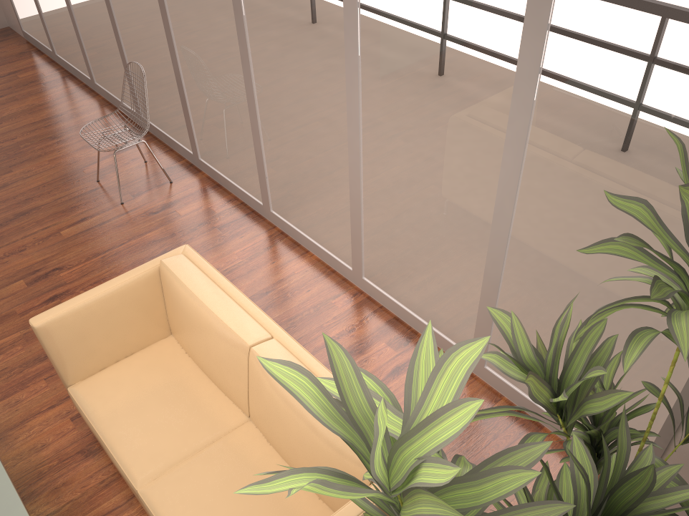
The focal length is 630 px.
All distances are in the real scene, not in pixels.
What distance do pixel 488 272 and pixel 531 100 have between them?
903 mm

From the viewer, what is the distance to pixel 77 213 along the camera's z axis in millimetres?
4990

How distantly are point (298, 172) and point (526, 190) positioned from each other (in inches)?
71.2

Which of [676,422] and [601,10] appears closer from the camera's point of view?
[601,10]

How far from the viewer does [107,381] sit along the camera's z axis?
10.1ft

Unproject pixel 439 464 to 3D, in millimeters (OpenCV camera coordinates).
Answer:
(139, 301, 902)

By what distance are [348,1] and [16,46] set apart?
622 cm

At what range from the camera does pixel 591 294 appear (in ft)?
8.76

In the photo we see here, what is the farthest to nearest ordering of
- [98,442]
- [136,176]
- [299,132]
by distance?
[136,176] > [299,132] > [98,442]

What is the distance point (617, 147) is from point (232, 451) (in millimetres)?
1981

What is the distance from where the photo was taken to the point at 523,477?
37.6 inches

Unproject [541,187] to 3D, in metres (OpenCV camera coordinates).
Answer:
(0.81, -0.29, 2.64)

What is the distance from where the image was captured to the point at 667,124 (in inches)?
83.8

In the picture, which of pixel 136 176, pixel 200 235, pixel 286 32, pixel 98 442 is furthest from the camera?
pixel 136 176

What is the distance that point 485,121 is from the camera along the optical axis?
2734 mm

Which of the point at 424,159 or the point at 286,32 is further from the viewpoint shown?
the point at 286,32

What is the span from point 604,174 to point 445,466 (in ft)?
5.95

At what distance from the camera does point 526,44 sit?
2.42 meters

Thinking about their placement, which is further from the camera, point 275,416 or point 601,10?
point 275,416

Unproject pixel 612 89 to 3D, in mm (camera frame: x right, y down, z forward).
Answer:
(909, -569, 2233)

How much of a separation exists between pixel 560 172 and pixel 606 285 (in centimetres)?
50

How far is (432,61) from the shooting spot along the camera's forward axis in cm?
283

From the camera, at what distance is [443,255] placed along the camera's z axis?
3335mm
